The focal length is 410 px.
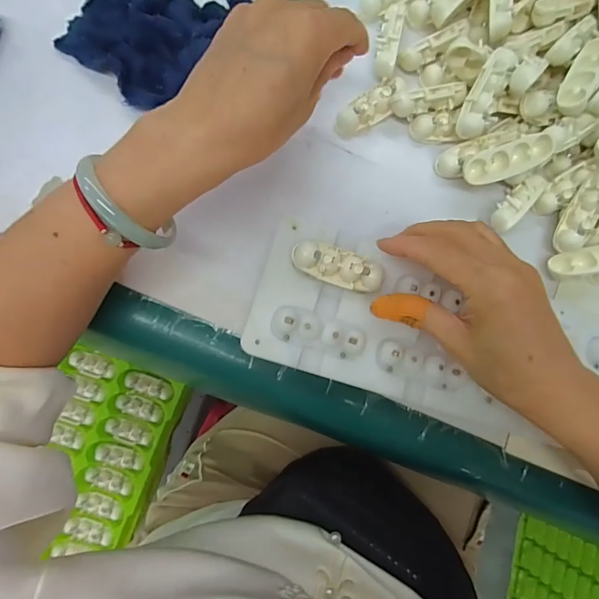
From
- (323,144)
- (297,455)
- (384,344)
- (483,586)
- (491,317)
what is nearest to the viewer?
(491,317)

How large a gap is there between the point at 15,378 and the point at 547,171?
38.7cm

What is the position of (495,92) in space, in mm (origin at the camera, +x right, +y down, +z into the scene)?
(139, -147, 280)

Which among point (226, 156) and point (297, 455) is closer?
point (226, 156)

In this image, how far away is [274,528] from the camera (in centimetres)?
32.9

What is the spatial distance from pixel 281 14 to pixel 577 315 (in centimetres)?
28.1

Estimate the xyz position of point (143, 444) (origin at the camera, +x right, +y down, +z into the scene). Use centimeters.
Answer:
(-19.8, 18.4, 53.4)

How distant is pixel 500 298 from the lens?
20.0cm

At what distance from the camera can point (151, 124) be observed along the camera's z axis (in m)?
0.202

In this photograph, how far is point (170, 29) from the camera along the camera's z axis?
0.292 meters

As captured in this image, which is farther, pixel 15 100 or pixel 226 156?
pixel 15 100

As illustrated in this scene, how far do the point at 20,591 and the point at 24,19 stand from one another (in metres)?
0.352

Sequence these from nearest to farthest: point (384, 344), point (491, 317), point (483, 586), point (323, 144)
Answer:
point (491, 317) < point (384, 344) < point (323, 144) < point (483, 586)

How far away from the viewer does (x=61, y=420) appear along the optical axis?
0.542 meters

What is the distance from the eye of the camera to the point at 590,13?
0.294 meters

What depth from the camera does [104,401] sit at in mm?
528

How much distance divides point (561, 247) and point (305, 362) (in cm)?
20.7

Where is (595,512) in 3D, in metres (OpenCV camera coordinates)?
(0.210, 0.151, 0.282)

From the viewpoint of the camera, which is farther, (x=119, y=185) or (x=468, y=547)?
(x=468, y=547)

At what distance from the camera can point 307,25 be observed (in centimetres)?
19.2

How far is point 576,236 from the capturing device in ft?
0.927

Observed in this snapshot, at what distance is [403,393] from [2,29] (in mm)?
377
